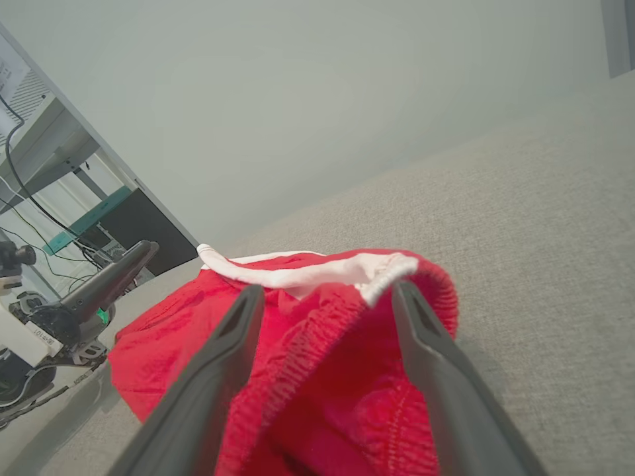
- How far away does the spot at [303, 71] sit from the point where this was shot (centimetres)?
- 61.2 cm
- I'm trying to figure out if the spot at [585, 152] or the spot at [139, 201] is closer to the camera. Which?
- The spot at [585, 152]
- What distance separates the spot at [548, 381] from the camera (centimetres)?
- 11.4 cm
- The spot at [81, 428] and the spot at [14, 55]: which one is nearer to the camera?
- The spot at [81, 428]
- Estimate how far from the lens the spot at [363, 201] is. I need it in centimetres.
- 33.3 cm
